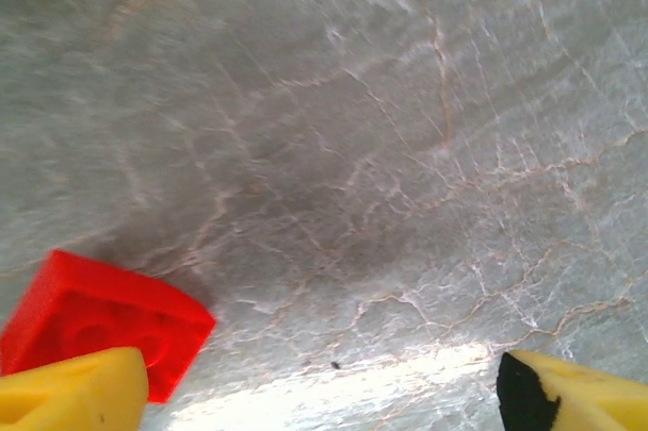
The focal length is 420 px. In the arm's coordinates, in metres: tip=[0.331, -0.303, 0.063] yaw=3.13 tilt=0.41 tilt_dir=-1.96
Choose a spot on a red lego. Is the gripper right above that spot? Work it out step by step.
Red lego: at (84, 305)
Going straight down, the gripper lands at: (296, 312)
Offset right in the image ≈ -0.057 m
Offset up in the image ≈ 0.012 m
Image right, in the arm's axes = (cos(yaw), sin(yaw)) = (cos(3.13), sin(3.13)) = (-1.000, 0.012)
Image up, in the arm's axes = (-sin(yaw), cos(yaw)) = (-0.012, -1.000)
Move = offset right · image right + offset up · image up = -0.057 · (-1.000, 0.012) + 0.012 · (-0.012, -1.000) = (0.057, -0.013) m
Target = tip + move = (0.331, -0.303) + (0.057, -0.013) = (0.388, -0.316) m
Length of the move = √(0.057² + (-0.013)²) = 0.058 m
Lined up (within 0.02 m)? 0.058 ≥ 0.02, so no
